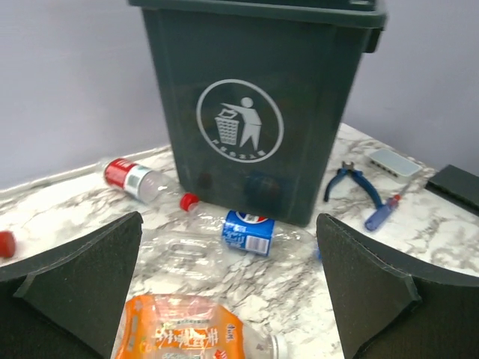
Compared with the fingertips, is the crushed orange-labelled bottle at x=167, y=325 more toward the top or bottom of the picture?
bottom
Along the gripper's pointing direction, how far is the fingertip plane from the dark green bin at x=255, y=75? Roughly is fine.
about 26 centimetres
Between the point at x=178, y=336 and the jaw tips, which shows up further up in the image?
the jaw tips
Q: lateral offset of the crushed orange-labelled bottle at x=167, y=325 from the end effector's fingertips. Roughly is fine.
8 centimetres to the left
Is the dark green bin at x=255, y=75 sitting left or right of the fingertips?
right
